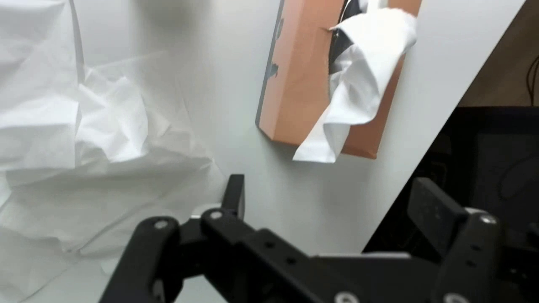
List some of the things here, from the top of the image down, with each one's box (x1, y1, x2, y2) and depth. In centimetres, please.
1. brown tissue box: [256, 0, 421, 159]; 29.5 cm
2. white tissue: [0, 0, 225, 302]; 35.2 cm
3. white tissue: [294, 8, 416, 163]; 18.9 cm

